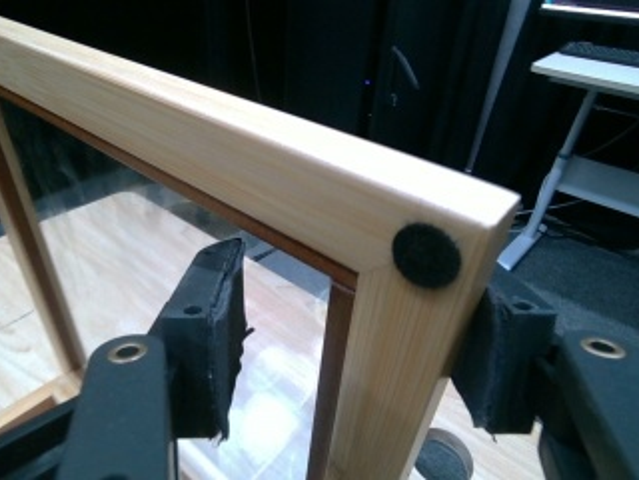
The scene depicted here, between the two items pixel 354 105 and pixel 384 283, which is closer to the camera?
pixel 384 283

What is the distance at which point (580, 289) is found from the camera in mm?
1627

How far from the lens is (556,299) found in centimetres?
156.3

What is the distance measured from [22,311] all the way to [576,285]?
68.92 inches

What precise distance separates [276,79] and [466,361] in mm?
1565

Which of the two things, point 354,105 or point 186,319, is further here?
point 354,105

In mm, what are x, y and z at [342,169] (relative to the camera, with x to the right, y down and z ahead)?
(3, -11, 67)

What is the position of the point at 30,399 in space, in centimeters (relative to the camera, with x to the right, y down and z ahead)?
(-18.9, 10.4, 27.3)

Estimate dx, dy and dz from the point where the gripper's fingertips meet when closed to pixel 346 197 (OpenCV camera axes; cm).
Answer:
(0.1, -1.3, -4.4)

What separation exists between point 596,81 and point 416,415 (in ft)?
4.399

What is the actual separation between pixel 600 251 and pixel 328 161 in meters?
2.130

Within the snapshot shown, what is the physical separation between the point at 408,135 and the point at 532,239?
2.192 ft

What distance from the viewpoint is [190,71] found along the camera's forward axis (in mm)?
1388

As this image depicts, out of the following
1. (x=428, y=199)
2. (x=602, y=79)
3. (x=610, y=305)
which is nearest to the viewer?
(x=428, y=199)

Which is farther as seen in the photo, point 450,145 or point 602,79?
point 450,145

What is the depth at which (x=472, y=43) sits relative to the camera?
5.873 feet

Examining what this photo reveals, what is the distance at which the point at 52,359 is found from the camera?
385 millimetres

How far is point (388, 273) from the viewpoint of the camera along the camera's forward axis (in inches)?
2.78

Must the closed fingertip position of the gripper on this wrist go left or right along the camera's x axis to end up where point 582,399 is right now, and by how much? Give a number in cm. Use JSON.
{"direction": "right", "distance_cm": 3.1}

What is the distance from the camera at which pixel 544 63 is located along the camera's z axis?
1230mm

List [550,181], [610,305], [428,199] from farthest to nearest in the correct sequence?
[550,181]
[610,305]
[428,199]

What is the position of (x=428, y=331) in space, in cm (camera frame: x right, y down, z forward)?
(1.8, 1.5, 7.2)

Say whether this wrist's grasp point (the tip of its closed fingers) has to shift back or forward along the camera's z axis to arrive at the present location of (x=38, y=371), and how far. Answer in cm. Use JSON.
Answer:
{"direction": "forward", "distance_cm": 26.2}

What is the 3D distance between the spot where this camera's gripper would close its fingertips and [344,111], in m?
1.491

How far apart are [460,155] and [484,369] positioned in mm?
2149

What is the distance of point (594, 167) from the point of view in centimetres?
165.1

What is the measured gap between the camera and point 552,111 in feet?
5.869
